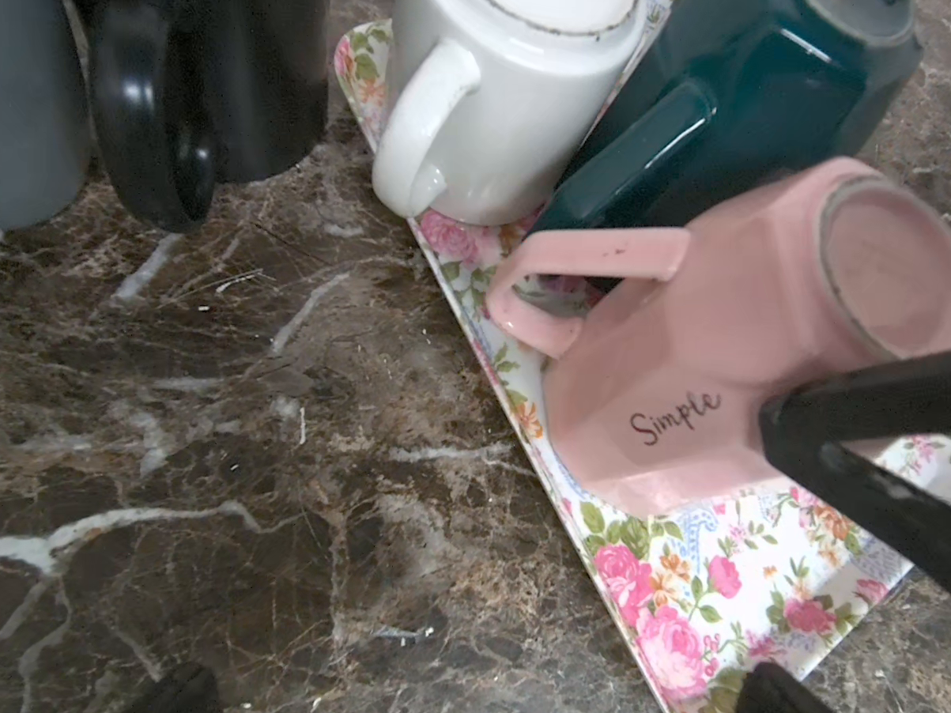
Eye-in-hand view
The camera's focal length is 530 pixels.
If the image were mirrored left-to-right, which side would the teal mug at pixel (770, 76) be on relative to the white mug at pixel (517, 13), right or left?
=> Left
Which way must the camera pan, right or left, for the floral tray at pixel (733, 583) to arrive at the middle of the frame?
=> Right
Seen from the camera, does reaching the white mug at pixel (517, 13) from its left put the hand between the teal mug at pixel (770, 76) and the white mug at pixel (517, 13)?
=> No
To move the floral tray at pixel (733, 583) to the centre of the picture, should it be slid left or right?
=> Left
